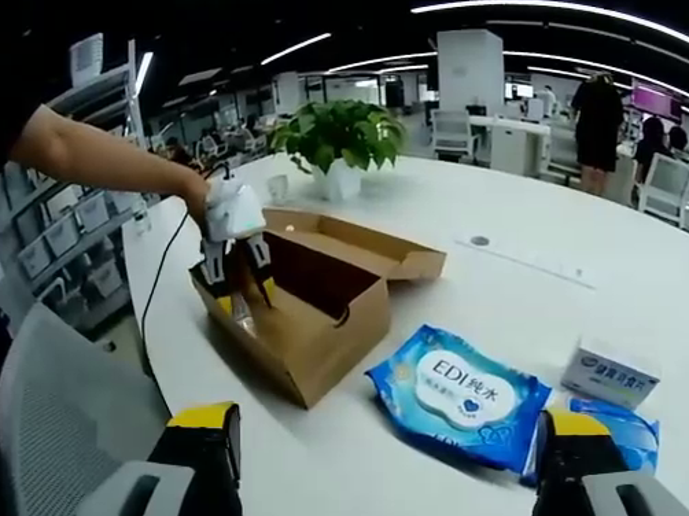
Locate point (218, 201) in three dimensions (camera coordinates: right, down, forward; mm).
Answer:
(-149, -68, 317)

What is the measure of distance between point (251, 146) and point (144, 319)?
17.819 ft

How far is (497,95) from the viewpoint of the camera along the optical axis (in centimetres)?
431.5

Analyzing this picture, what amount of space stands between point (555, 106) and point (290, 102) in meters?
5.37

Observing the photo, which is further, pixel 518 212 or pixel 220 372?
pixel 518 212

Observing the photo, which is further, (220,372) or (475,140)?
(475,140)

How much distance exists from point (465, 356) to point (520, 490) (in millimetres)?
160

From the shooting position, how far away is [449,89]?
15.071 ft

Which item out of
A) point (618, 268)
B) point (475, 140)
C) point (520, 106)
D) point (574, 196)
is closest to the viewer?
point (618, 268)

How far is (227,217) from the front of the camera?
1.078ft

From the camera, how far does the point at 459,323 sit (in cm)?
36.8

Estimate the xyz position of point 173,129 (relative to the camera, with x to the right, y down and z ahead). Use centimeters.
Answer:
(-362.0, -265.1, 484.7)

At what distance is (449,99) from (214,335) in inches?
224.98

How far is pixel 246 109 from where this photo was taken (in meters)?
5.39

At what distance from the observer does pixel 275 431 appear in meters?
0.27

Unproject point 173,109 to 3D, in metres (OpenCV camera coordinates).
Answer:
(-3.635, -3.066, 4.678)

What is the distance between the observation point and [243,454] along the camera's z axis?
0.809 feet

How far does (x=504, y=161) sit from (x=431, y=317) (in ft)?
9.91

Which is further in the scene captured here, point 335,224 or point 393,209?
point 393,209

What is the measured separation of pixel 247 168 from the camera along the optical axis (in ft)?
5.32

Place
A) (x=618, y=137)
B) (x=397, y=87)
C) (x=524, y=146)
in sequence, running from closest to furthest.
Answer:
(x=618, y=137) → (x=524, y=146) → (x=397, y=87)

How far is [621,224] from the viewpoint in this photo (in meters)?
0.53

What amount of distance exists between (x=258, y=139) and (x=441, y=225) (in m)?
5.46
